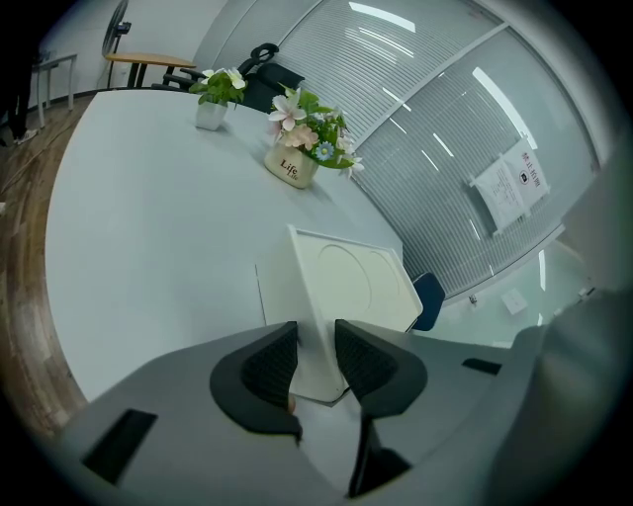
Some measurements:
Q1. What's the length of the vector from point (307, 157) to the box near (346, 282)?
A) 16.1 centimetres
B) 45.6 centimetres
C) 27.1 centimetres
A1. C

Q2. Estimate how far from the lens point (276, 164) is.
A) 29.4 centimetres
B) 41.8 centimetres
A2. A

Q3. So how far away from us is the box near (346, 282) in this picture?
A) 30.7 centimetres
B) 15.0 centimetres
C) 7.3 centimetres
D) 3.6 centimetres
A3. B

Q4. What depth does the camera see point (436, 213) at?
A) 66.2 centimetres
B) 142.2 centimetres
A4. A

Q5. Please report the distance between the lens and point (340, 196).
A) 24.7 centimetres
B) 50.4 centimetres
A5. B

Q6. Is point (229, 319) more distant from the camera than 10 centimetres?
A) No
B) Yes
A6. B

